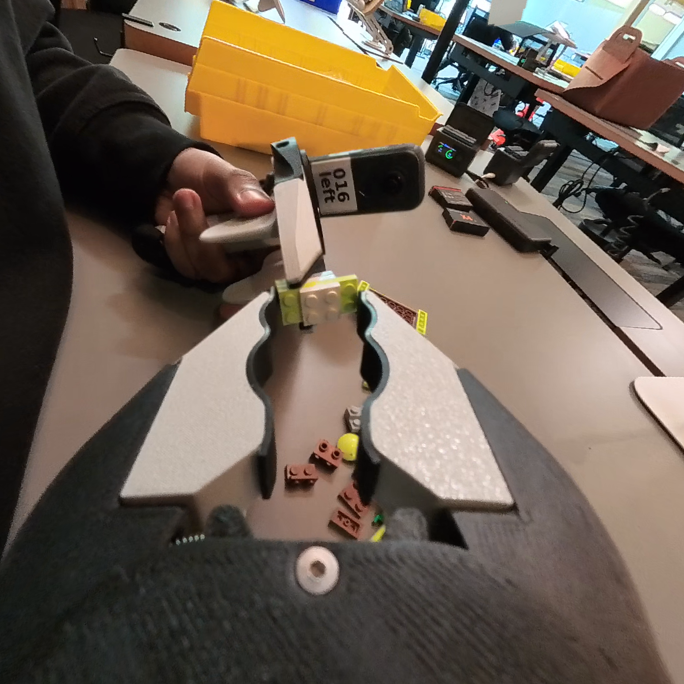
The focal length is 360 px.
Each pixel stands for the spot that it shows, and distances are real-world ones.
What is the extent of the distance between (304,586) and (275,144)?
0.656 ft

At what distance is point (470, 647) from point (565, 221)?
29.86 inches

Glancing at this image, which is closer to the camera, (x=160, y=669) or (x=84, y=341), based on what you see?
(x=160, y=669)

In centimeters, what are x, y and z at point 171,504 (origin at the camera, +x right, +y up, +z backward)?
(-3.0, -2.8, -6.2)

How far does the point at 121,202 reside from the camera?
256mm

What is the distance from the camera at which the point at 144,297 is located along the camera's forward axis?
233 mm

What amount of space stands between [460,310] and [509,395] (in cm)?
9.6

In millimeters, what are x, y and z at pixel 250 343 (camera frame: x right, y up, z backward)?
(-26, 0, -99)

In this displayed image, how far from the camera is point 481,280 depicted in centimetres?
41.0

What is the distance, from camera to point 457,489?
6.8 centimetres

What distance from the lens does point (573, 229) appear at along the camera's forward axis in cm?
63.7

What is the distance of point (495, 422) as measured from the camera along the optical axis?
81mm

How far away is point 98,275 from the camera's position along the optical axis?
23.1cm

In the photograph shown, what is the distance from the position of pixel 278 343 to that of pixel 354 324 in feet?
0.229

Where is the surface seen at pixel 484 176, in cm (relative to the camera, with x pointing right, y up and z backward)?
(24.9, 29.6, -63.5)

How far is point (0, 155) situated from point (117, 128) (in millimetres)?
106

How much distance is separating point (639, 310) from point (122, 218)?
61.8 centimetres

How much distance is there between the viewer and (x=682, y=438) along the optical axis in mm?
337

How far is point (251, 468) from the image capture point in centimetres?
7.0
